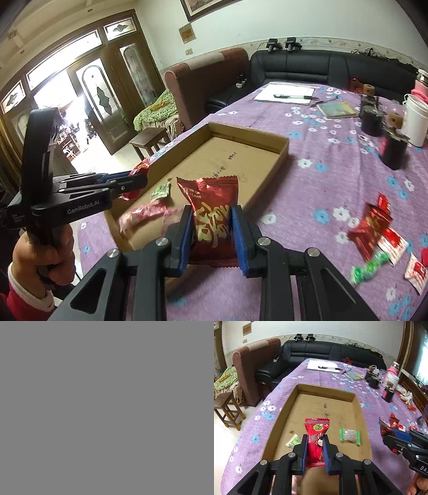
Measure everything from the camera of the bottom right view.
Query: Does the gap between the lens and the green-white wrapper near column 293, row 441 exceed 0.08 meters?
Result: yes
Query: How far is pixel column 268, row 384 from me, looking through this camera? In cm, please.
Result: 108.1 centimeters
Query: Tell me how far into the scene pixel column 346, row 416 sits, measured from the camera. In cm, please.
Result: 26.9 centimeters
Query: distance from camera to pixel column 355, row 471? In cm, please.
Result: 6.3 centimeters
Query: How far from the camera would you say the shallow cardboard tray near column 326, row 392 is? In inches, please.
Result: 12.0 inches
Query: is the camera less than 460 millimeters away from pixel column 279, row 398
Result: yes
